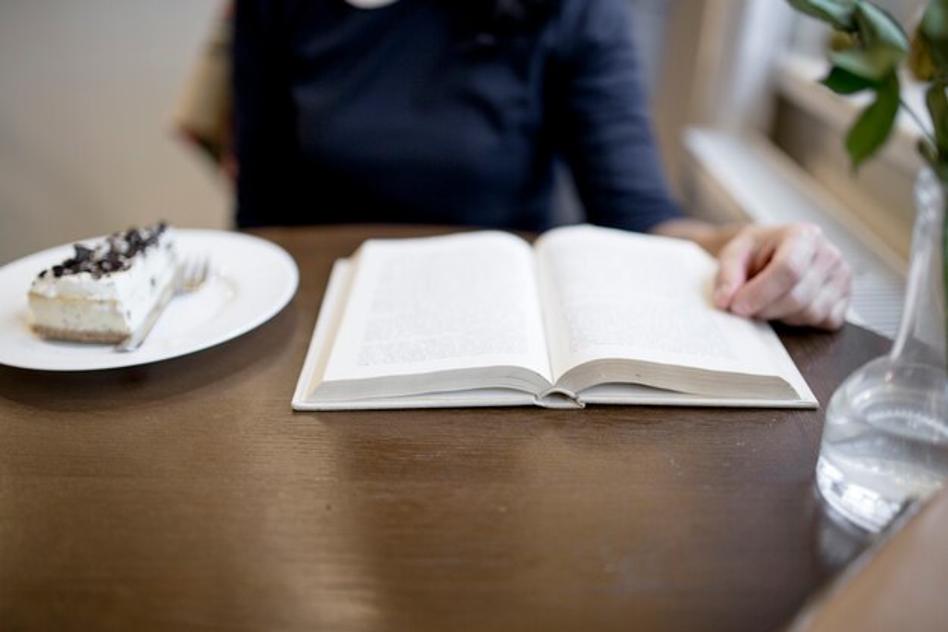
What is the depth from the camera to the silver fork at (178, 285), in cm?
82.5
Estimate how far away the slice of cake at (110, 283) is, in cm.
71.8
